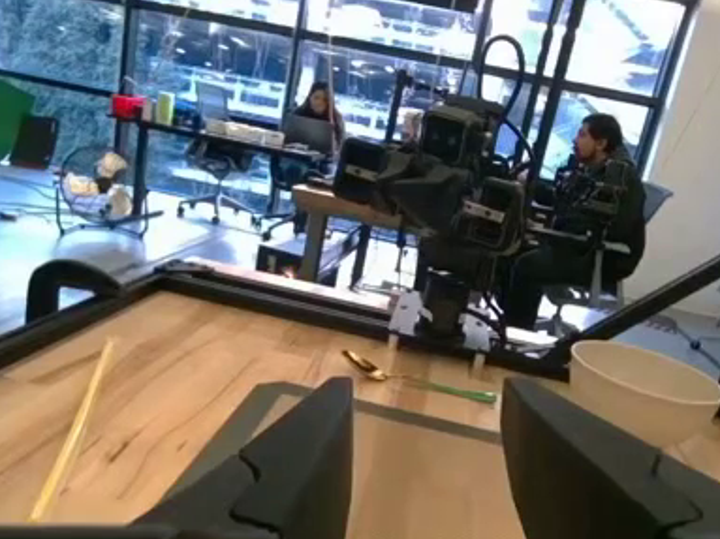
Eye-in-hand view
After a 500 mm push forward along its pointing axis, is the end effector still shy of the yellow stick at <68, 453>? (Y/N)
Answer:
N
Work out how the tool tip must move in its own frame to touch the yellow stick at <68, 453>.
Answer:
Using the gripper's own axes, the move from the fingertips to the yellow stick at <68, 453> is 9 in left, 8 in down and 11 in forward.
